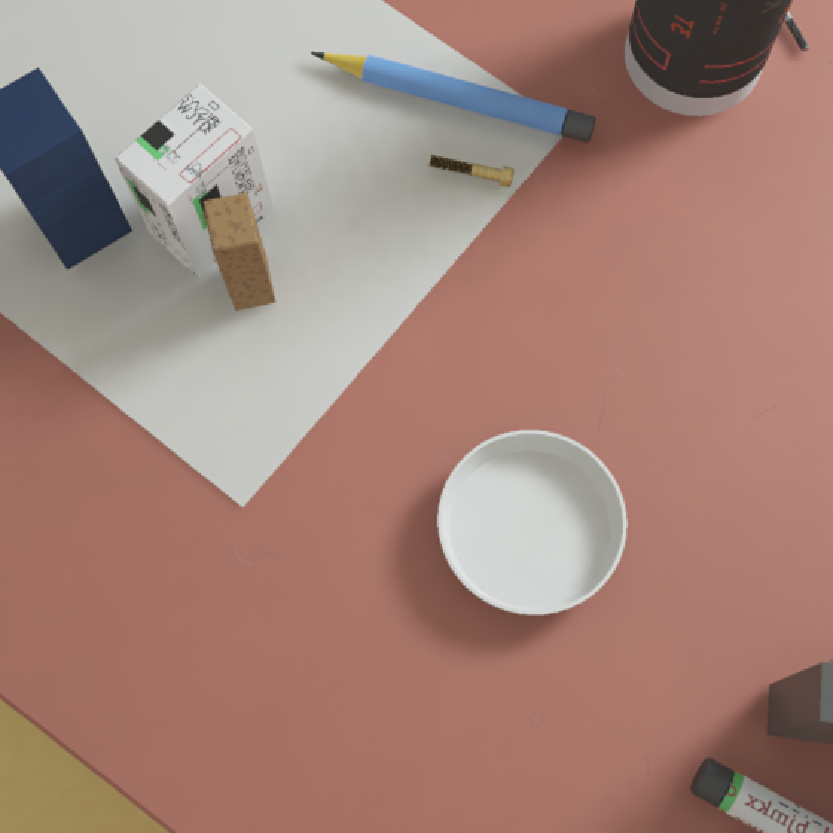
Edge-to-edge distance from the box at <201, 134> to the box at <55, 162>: 9 millimetres
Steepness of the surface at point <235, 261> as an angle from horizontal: 90°
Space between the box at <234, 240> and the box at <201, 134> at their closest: 5 millimetres
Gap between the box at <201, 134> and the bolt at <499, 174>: 74 millimetres
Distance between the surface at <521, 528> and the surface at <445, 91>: 208 millimetres
